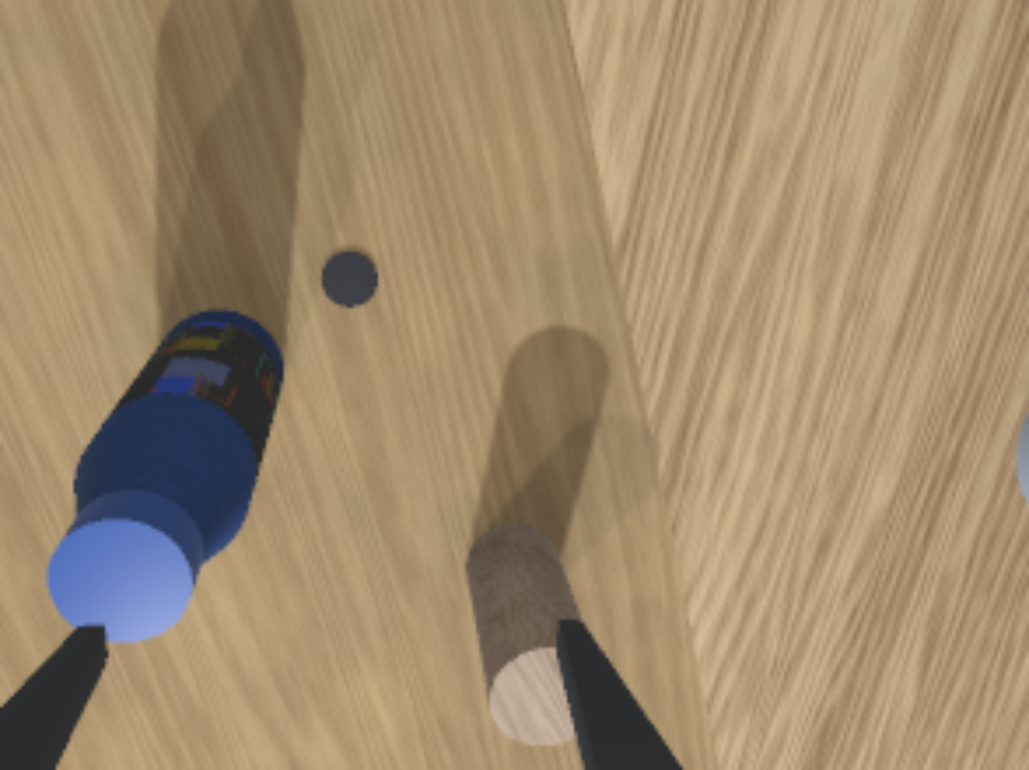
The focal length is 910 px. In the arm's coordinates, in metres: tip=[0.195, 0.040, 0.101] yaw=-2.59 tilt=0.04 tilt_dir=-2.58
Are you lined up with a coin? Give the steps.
Coin: at (348, 278)
Where the gripper would land: (357, 284)
Offset right in the image ≈ -0.003 m
Offset up in the image ≈ 0.003 m
Image right, in the arm's axes = (cos(yaw), sin(yaw)) = (cos(-2.59), sin(-2.59)) = (-0.852, -0.524)
Image up, in the arm's axes = (-sin(yaw), cos(yaw)) = (0.524, -0.852)
Move = offset right × image right + offset up × image up = -0.003 × (-0.852, -0.524) + 0.003 × (0.524, -0.852) = (0.004, -0.001) m
Target = tip + move = (0.195, 0.040) + (0.004, -0.001) = (0.199, 0.039) m
Length of the move = √(0.004² + (-0.001)²) = 0.004 m
Lined up (within 0.02 m)? 0.004 < 0.02, so yes
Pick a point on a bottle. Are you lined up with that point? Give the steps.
Bottle: at (169, 477)
Where the gripper would land: (357, 284)
Offset right in the image ≈ -0.041 m
Offset up in the image ≈ -0.017 m
Image right, in the arm's axes = (cos(yaw), sin(yaw)) = (cos(-2.59), sin(-2.59)) = (-0.852, -0.524)
Image up, in the arm's axes = (-sin(yaw), cos(yaw)) = (0.524, -0.852)
Move = offset right × image right + offset up × image up = -0.041 × (-0.852, -0.524) + (-0.017) × (0.524, -0.852) = (0.026, 0.036) m
Target = tip + move = (0.195, 0.040) + (0.026, 0.036) = (0.221, 0.076) m
Length of the move = √(0.026² + 0.036²) = 0.044 m
Lined up (within 0.02 m)? 0.044 ≥ 0.02, so no
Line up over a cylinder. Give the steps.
Cylinder: at (523, 631)
Where the gripper would land: (357, 284)
Offset right in the image ≈ 0.052 m
Offset up in the image ≈ -0.097 m
Image right, in the arm's axes = (cos(yaw), sin(yaw)) = (cos(-2.59), sin(-2.59)) = (-0.852, -0.524)
Image up, in the arm's axes = (-sin(yaw), cos(yaw)) = (0.524, -0.852)
Move = offset right × image right + offset up × image up = 0.052 × (-0.852, -0.524) + (-0.097) × (0.524, -0.852) = (-0.095, 0.055) m
Target = tip + move = (0.195, 0.040) + (-0.095, 0.055) = (0.100, 0.095) m
Length of the move = √((-0.095)² + 0.055²) = 0.110 m
Lined up to begin with (within 0.02 m)? 0.110 ≥ 0.02, so no
